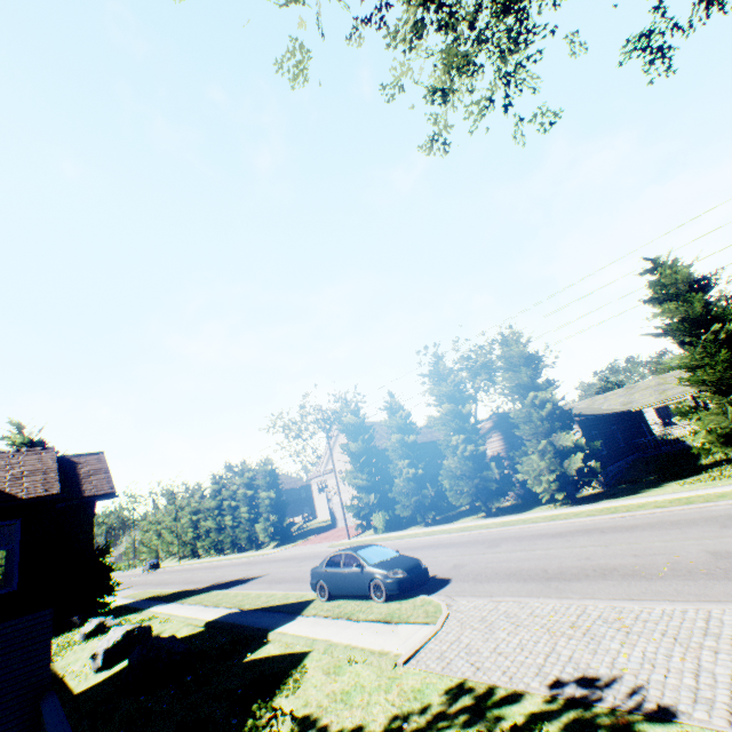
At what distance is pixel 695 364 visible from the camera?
55.4 feet

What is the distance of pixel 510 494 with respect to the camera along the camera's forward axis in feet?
89.2

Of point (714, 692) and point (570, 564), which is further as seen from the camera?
point (570, 564)

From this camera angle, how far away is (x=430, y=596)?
11.0 meters

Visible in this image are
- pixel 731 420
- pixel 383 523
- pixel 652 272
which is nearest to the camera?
pixel 731 420

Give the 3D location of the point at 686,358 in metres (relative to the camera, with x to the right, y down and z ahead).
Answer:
(14.87, -0.34, 16.97)

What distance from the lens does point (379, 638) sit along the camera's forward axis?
8930mm

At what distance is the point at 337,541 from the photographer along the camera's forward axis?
3225 centimetres

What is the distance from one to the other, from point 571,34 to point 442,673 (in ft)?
49.1

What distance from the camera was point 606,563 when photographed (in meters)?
10.2

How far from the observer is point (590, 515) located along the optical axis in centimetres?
1634

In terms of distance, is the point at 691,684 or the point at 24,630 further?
the point at 24,630

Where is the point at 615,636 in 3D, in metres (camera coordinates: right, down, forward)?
(4.38, 4.74, 6.42)

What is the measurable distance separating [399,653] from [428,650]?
62 centimetres

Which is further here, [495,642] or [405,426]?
[405,426]

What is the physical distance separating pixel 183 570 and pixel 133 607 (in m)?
25.2

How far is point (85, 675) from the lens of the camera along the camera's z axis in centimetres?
1521

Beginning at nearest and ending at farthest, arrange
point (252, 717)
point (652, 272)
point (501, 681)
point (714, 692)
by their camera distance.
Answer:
point (714, 692)
point (501, 681)
point (252, 717)
point (652, 272)

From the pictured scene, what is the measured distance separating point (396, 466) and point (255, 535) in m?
28.6

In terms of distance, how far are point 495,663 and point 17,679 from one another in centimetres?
1343

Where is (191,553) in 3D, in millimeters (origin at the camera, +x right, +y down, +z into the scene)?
(-28981, 31071, 60812)

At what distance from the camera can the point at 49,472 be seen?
13391mm

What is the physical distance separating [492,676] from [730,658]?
3.41m
